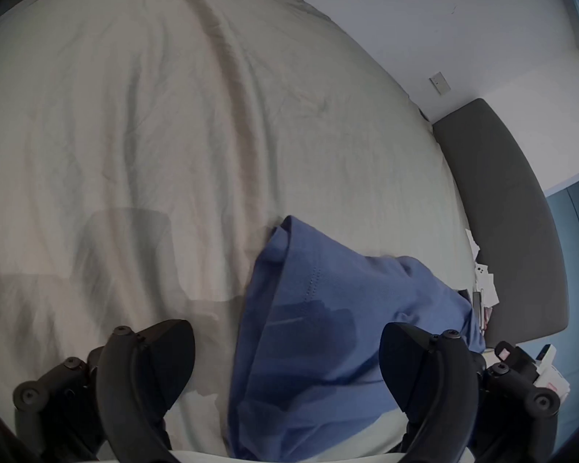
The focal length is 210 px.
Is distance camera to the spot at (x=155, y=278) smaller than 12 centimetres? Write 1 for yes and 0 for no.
1

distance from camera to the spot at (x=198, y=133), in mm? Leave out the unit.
121

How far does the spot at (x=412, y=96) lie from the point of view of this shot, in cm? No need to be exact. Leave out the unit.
104

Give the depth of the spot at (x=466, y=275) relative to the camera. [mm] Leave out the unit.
523

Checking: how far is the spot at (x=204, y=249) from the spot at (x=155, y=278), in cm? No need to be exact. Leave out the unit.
3

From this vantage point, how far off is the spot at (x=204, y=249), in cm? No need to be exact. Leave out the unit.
11

